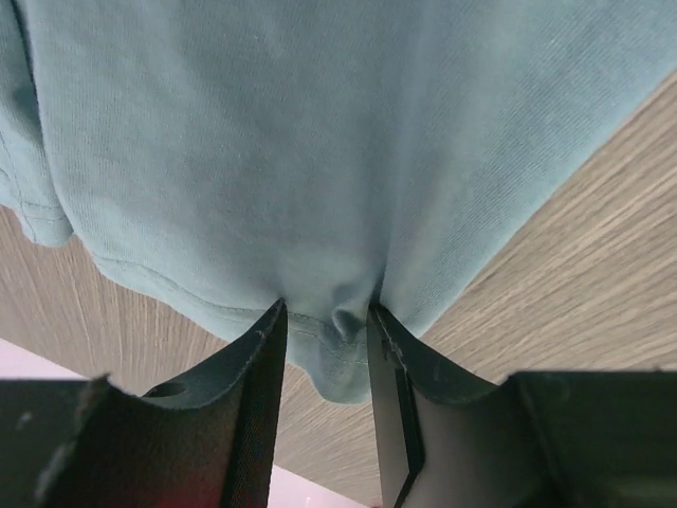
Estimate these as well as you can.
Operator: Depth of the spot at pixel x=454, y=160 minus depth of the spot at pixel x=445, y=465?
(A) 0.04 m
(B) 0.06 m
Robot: A
